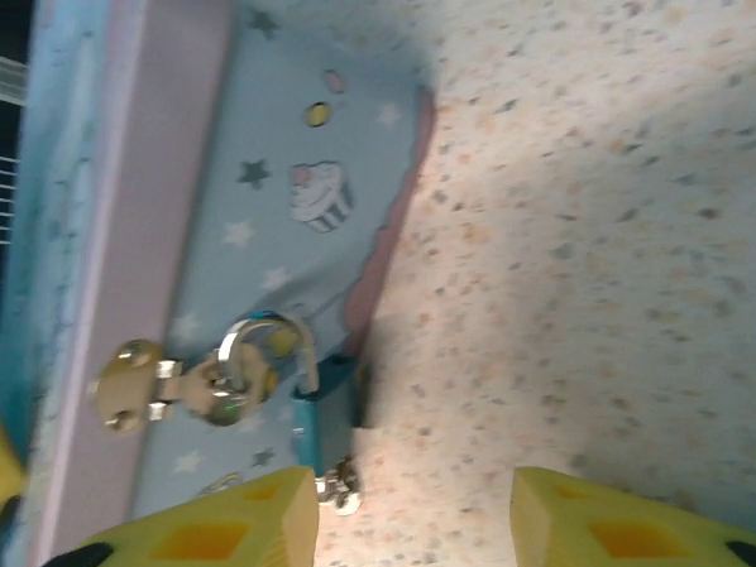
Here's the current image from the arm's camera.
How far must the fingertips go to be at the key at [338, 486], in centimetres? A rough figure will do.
roughly 6 cm
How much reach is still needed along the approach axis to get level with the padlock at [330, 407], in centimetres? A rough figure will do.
4 cm along the approach axis.
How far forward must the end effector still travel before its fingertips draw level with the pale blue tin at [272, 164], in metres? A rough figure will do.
0.04 m or so.
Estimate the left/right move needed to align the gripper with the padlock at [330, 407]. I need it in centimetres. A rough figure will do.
2 cm to the left to line up with the padlock at [330, 407].
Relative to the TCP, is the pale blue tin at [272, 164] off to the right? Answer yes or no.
no
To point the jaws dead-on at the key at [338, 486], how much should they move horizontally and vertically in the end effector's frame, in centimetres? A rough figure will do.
The in-plane displacement from the gripper axis to the key at [338, 486] amounts to 2 cm to the left and 4 cm down.
